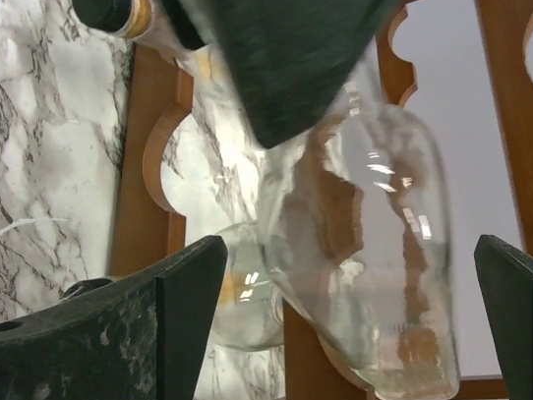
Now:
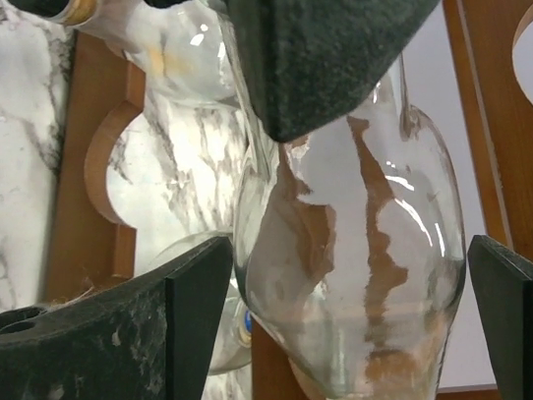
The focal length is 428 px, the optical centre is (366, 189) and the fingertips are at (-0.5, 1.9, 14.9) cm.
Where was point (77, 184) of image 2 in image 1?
[136, 177]
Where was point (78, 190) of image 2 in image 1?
[137, 183]
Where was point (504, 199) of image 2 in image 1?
[515, 184]
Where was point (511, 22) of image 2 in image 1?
[523, 15]
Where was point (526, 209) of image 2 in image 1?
out of view
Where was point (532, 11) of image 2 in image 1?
out of view
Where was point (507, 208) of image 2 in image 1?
[517, 193]
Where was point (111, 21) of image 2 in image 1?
[163, 33]
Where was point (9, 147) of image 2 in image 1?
[81, 146]
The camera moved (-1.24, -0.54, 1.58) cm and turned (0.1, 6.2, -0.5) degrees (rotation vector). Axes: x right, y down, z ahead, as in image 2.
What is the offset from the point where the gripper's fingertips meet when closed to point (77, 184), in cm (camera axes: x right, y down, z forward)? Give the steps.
Match in image 1: (136, 177)
Lens distortion: small
With the camera's turn undone = (136, 177) rotated by (-0.1, -6.2, 0.5) degrees = (72, 175)
Disparity in y = 175 - 184 = -9 px, too small to triangulate
Depth by eye ≈ 22.2 cm
Right of the camera ≈ -15.2 cm
Down from the camera ≈ -0.3 cm
Offset = (right, down, depth) - fingertips = (-15.2, -0.3, 22.2) - (-0.5, 1.9, 14.9) = (-14.7, -2.2, 7.3) cm
Between the fingers? no
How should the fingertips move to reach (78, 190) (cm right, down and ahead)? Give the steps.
Match in image 1: (137, 183)
Lens distortion: small
With the camera's turn undone = (137, 183) rotated by (-0.1, -6.2, 0.5) degrees = (74, 181)
Disparity in y = 181 - 190 = -9 px, too small to triangulate
Depth by eye ≈ 22.1 cm
Right of the camera ≈ -15.1 cm
Down from the camera ≈ 0.0 cm
Offset = (right, down, depth) - fingertips = (-15.1, 0.0, 22.1) - (-0.5, 1.9, 14.9) = (-14.6, -1.9, 7.2) cm
Between the fingers? no
